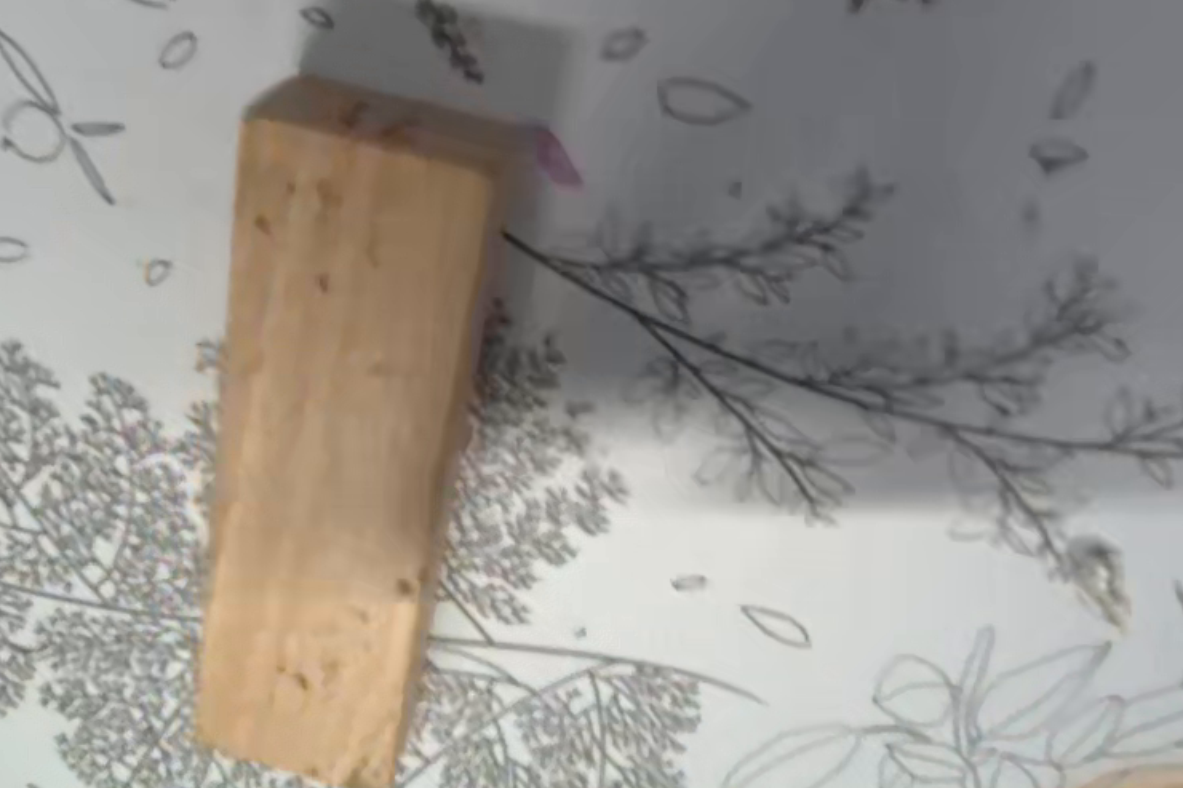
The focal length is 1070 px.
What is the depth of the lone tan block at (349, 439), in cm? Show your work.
Actual span ≈ 2.5 cm
Opposite edges: (218, 410), (457, 463)
Span in pixels = √((457 - 218)² + (463 - 410)²) = 245 px
Depth = focal length × actual span / span in pixels = 1070 × 2.5 / 245 = 10.9 cm
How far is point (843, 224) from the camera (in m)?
0.109
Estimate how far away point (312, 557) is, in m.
0.116
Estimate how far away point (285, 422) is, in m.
0.110
